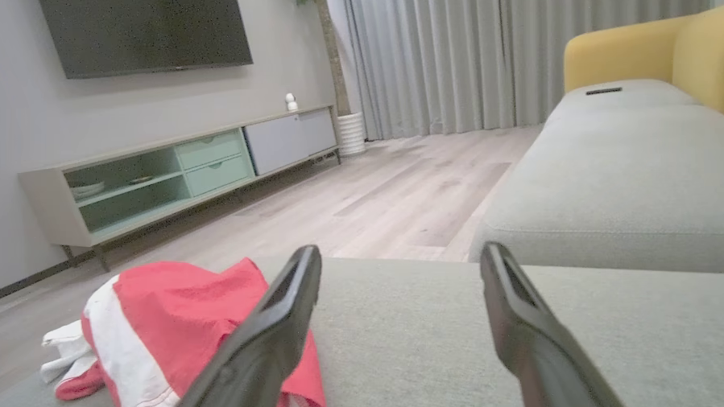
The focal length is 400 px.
<question>Tell me: the surface at column 124, row 66 or the surface at column 642, row 18, which is nearer the camera?</question>
<answer>The surface at column 124, row 66</answer>
<question>Is the surface at column 259, row 92 set back farther from the camera than the surface at column 173, row 14? (Y/N)</question>
<answer>Y</answer>
<question>The surface at column 361, row 193 is how far from the surface at column 642, row 18? No need to be exact.</question>
<answer>About 2.6 meters</answer>
<question>How far does the camera sit from the surface at column 361, row 193? No need to be exact.</question>
<answer>About 2.3 meters</answer>
<question>Kindly provide the distance between the surface at column 124, row 66 and the surface at column 324, row 128. No need to be exact.</question>
<answer>About 1.4 meters</answer>
